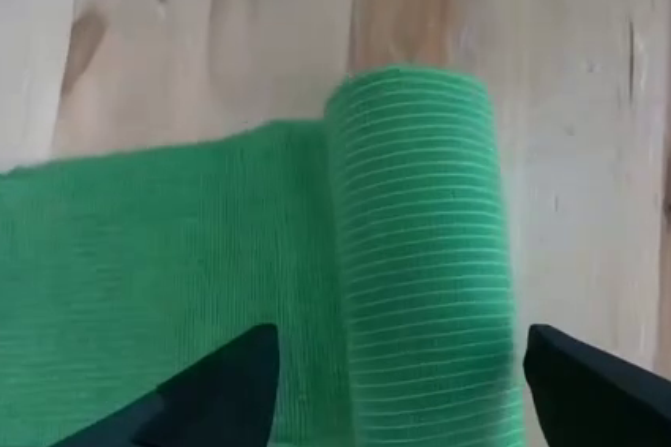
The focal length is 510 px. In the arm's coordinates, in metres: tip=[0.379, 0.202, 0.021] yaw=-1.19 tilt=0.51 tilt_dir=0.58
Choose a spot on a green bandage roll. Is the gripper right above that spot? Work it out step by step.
Green bandage roll: pixel (427, 272)
Spot straight below the gripper: (407, 344)
Offset right in the picture ~ 0.004 m
Offset up in the picture ~ 0.015 m
Picture right, in the arm's axes = (cos(yaw), sin(yaw)) = (cos(-1.19), sin(-1.19)) = (0.372, -0.928)
Picture up, in the arm's axes = (-sin(yaw), cos(yaw)) = (0.928, 0.372)
Move = offset right * picture right + offset up * picture up = 0.004 * (0.372, -0.928) + 0.015 * (0.928, 0.372) = (0.015, 0.002) m
Target = tip + move = (0.379, 0.202) + (0.015, 0.002) = (0.394, 0.204) m
Distance to move = sqrt(0.015**2 + 0.002**2) = 0.015 m
Lined up (within 0.02 m)? 0.015 < 0.02, so yes
